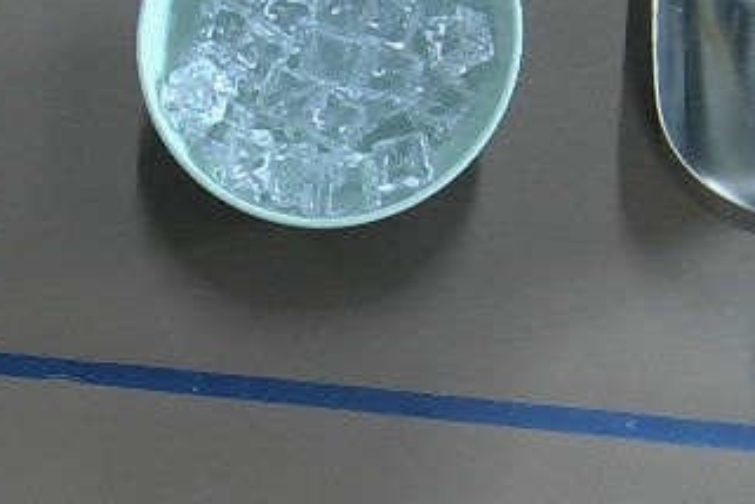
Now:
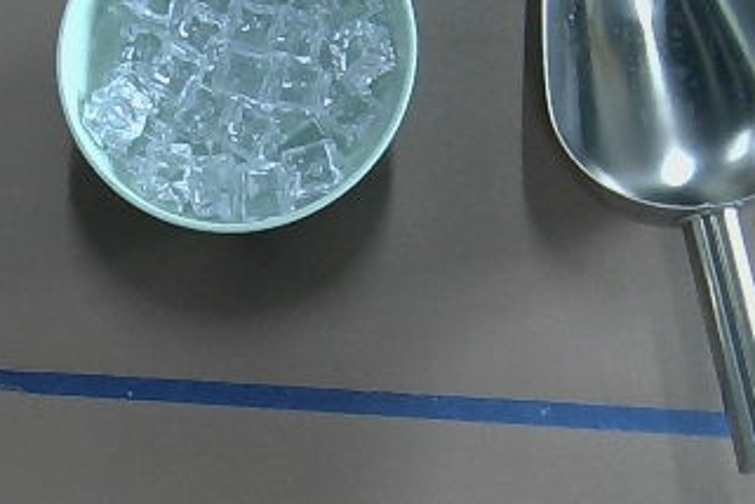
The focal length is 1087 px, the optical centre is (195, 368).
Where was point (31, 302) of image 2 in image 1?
[94, 289]
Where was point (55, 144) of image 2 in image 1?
[127, 125]
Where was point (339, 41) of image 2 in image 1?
[435, 27]
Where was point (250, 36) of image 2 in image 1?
[340, 19]
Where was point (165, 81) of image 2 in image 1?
[249, 63]
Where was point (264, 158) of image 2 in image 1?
[350, 149]
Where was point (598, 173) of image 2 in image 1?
[707, 177]
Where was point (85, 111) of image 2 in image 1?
[163, 92]
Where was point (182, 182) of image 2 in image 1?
[262, 171]
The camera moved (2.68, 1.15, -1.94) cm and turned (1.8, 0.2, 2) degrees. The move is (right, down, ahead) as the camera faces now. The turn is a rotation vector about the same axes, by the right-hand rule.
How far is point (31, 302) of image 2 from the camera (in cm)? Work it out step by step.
Match in image 1: (94, 289)
Lens distortion: small
Without the rotation = (94, 289) rotated by (-1.8, -0.2, -2) degrees = (88, 327)
Parallax in x = 88 - 31 = 57 px
Pixels from centre = 88 - 195 = -107 px
Depth = (focal length * move right - pixels from centre * move ahead) / parallax = (1087 * 2.68 - (-107) * (-1.94)) / 57 = (2913.16 - 207.58) / 57 = 2705.58 / 57 = 47.5 cm
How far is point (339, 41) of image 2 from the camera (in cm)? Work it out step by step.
Match in image 1: (435, 27)
Lens distortion: small
Without the rotation = (435, 27) rotated by (-1.8, -0.2, -2) degrees = (417, 56)
Parallax in x = 417 - 339 = 78 px
Pixels from centre = 417 - 195 = 222 px
Depth = (focal length * move right - pixels from centre * move ahead) / parallax = (1087 * 2.68 - 222 * (-1.94)) / 78 = (2913.16 - (-430.68)) / 78 = 3343.84 / 78 = 42.9 cm
